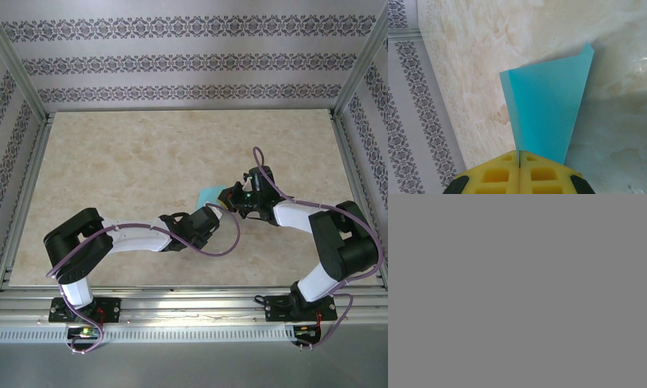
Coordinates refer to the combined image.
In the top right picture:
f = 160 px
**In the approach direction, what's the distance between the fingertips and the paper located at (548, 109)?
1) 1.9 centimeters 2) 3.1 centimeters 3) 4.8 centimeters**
3)

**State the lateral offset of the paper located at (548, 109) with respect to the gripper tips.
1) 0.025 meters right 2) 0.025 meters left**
1)

